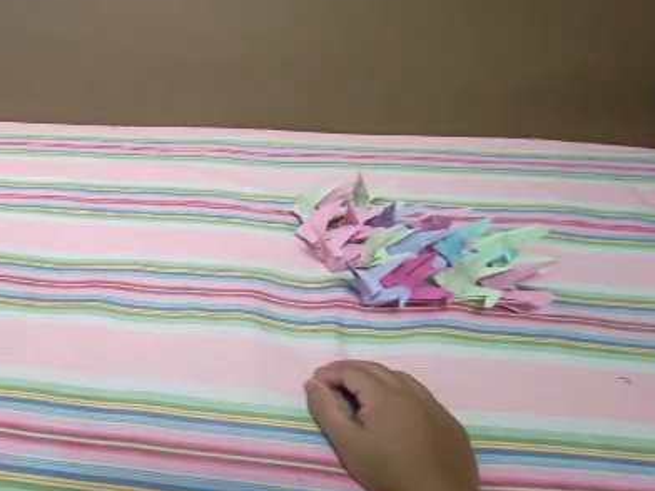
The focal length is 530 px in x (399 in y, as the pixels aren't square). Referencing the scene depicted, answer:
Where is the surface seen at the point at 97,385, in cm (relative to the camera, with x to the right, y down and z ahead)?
(-16.6, 14.8, 41.9)

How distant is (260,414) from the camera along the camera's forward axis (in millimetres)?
458

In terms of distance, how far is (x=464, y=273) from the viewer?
61.6 centimetres

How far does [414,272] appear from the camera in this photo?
1.940 ft

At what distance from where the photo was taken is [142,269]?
549 mm

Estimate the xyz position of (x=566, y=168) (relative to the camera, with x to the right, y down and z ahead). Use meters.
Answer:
(0.294, -0.152, 0.942)

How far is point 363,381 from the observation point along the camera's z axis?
0.473m

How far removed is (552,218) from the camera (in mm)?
803

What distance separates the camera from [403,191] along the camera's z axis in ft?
2.520

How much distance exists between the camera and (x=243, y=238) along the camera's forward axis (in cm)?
64.1

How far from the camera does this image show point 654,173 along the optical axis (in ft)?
3.270
